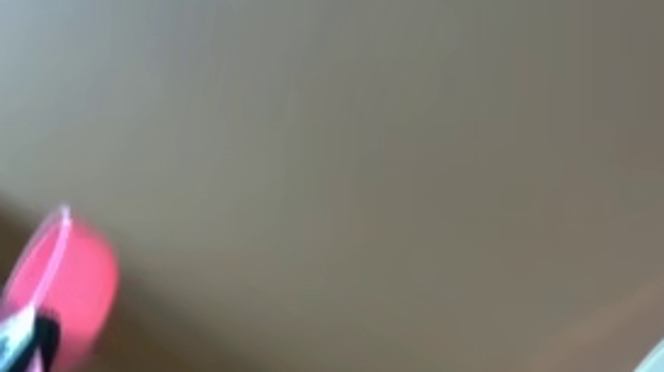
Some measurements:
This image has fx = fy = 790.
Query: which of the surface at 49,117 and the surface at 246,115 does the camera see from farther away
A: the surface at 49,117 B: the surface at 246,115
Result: A
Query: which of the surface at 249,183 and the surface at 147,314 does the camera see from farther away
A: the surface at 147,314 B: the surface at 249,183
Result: A
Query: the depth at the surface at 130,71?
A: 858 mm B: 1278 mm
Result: A
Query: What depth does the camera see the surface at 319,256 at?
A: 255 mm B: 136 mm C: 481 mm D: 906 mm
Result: D
